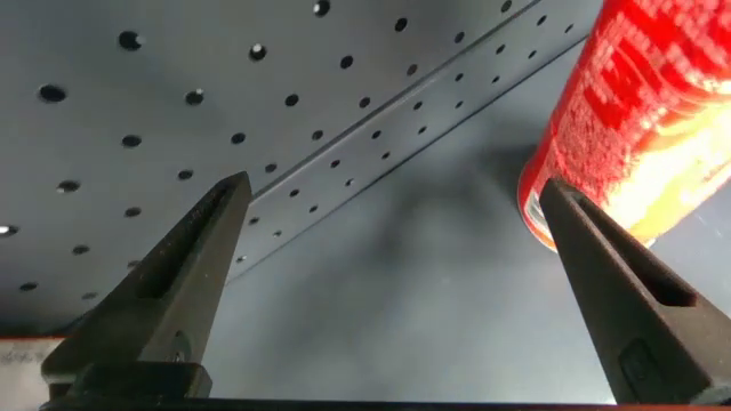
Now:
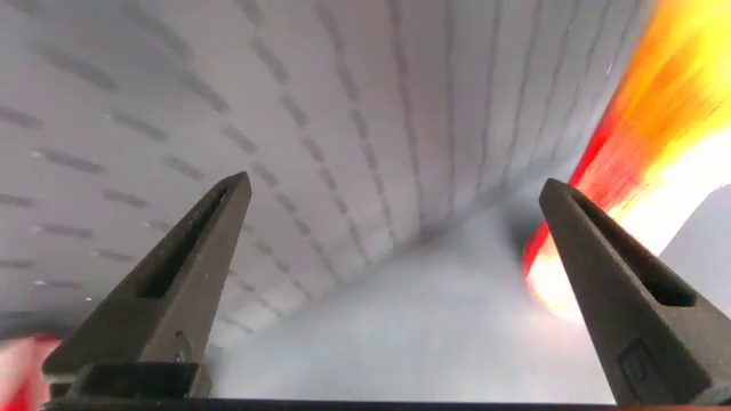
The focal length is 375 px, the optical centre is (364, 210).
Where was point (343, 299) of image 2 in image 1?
[320, 240]
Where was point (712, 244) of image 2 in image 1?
out of view
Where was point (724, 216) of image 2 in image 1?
out of view
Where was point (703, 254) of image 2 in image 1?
out of view
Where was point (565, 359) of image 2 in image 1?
hidden
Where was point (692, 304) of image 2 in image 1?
on the gripper
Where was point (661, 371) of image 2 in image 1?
on the gripper
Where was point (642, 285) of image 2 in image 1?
on the gripper
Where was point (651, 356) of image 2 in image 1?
on the gripper
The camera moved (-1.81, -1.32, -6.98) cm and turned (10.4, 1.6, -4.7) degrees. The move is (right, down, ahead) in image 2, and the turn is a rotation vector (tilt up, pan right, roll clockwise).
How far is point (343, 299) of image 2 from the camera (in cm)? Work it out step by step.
Same point in image 1: (320, 240)
Lens distortion: small
Without the rotation = (320, 240) rotated by (-10.4, -1.6, 4.7) degrees = (303, 306)
Shift in x = 303 − 343 = -40 px
Pixels from centre = 303 − 364 = -61 px
Depth = (focal length × move right − pixels from centre × move ahead) / shift = (375 × (-1.81) − (-61) × (-6.98)) / (-40) = (-678.75 − 425.78) / (-40) = -1104.53 / (-40) = 27.6 cm
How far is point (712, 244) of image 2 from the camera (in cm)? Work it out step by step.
Same point in image 1: out of view, so can't triangulate
Estimated depth ≈ 26.6 cm
